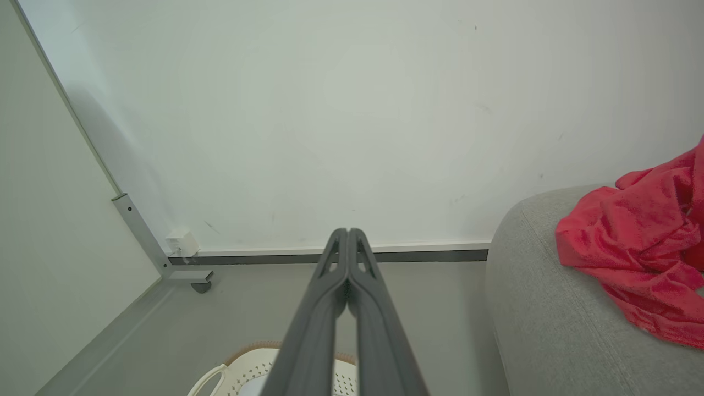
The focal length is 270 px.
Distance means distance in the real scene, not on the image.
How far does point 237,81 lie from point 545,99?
71.0 cm

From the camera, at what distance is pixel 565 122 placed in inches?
22.28

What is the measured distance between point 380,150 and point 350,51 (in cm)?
23.1

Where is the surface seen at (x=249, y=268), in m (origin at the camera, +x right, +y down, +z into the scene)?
(-0.372, 0.180, 0.993)

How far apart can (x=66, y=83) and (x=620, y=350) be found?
1338 millimetres

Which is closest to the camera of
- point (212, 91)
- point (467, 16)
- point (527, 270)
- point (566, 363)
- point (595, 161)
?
point (566, 363)

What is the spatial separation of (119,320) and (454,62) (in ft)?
3.624

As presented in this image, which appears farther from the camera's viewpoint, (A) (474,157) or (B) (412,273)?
(B) (412,273)

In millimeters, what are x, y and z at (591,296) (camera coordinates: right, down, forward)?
(239, 78, 259)

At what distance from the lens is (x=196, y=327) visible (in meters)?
0.792

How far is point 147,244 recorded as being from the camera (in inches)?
33.37

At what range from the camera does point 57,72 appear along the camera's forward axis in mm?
759

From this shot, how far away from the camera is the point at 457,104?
0.596m

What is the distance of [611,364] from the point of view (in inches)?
8.34

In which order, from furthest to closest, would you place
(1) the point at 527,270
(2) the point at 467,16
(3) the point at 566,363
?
1. (2) the point at 467,16
2. (1) the point at 527,270
3. (3) the point at 566,363

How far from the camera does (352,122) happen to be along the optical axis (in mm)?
668

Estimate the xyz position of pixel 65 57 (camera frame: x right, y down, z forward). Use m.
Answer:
(-0.831, -0.471, 0.732)

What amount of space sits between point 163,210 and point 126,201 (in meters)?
0.189

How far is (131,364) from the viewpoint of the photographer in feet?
2.347

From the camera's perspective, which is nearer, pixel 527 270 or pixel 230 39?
pixel 527 270

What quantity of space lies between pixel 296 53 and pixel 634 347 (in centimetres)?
72.7

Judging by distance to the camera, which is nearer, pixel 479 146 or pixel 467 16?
pixel 467 16

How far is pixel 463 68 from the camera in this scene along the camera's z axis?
558mm
